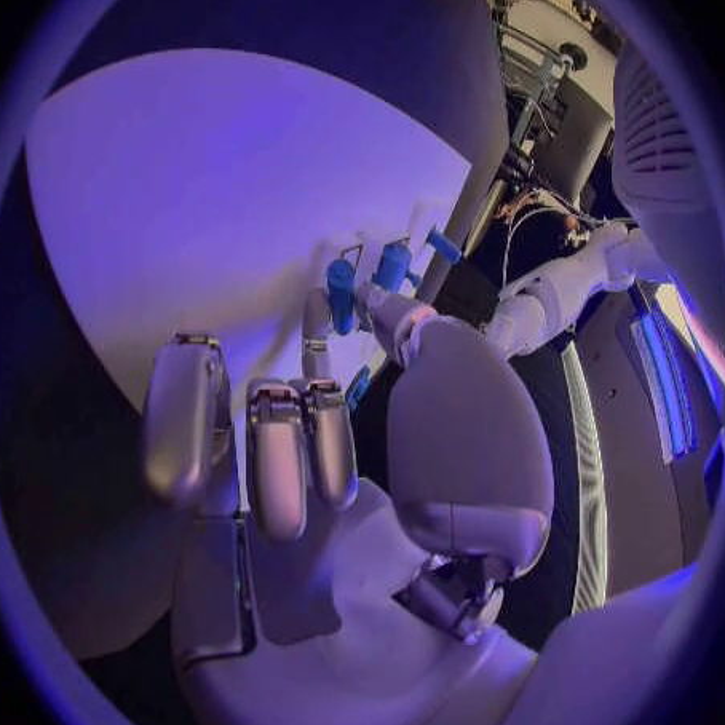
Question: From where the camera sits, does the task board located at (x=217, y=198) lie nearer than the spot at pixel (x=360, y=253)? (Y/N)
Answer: Y

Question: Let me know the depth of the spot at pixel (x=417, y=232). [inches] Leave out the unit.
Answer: 8.3

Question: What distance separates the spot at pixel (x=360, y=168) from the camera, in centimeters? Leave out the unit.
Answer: 9.9

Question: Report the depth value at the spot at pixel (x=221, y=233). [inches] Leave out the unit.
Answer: 2.4

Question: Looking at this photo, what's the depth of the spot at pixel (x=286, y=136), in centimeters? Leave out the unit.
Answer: 6.0

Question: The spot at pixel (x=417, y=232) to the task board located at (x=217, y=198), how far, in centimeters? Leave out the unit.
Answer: 20.2

